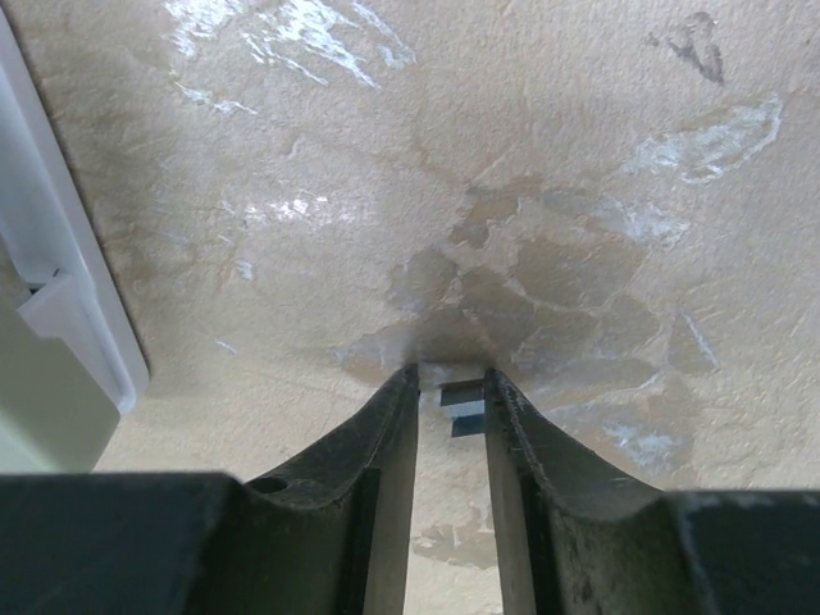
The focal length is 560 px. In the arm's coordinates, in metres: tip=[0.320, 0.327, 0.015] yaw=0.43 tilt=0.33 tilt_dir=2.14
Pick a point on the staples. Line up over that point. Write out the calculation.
Staples: pixel (463, 408)
Where the gripper would land: (448, 405)
Gap right in the image: about 0.004 m
Gap up in the image: about -0.001 m
Image right, in the arm's axes = (cos(yaw), sin(yaw)) = (cos(0.43), sin(0.43)) = (0.909, 0.417)
Image up, in the arm's axes = (-sin(yaw), cos(yaw)) = (-0.417, 0.909)
Move = gap right * image right + gap up * image up = 0.004 * (0.909, 0.417) + (-0.001) * (-0.417, 0.909) = (0.004, 0.001) m
New position = tip + move = (0.320, 0.327) + (0.004, 0.001) = (0.324, 0.328) m
Length of the move = sqrt(0.004^2 + 0.001^2) = 0.004 m
Already lined up (within 0.02 m)? 0.004 < 0.02, so yes
